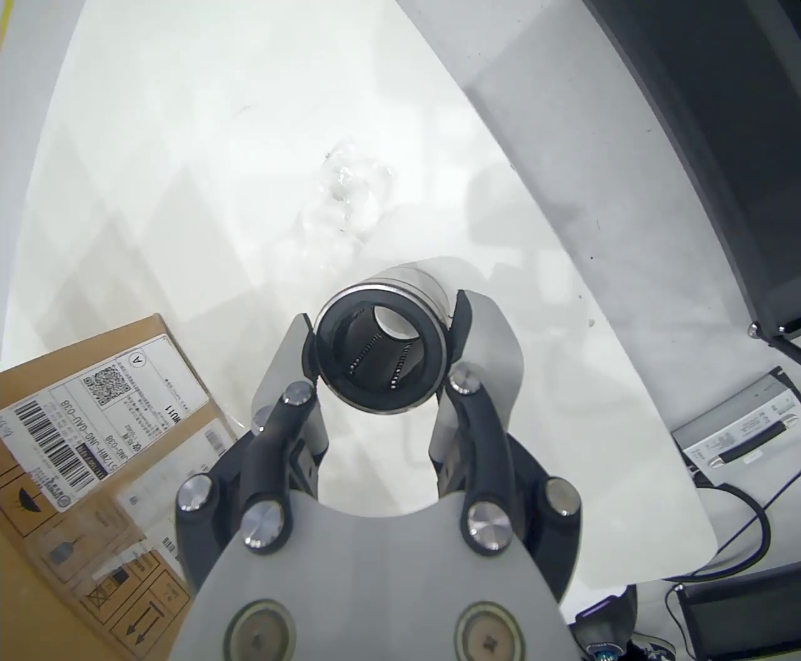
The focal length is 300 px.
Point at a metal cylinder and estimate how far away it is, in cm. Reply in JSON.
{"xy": [357, 363], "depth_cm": 12.6}
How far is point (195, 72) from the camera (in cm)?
17.6
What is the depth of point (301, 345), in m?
0.11
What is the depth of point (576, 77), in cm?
54.6
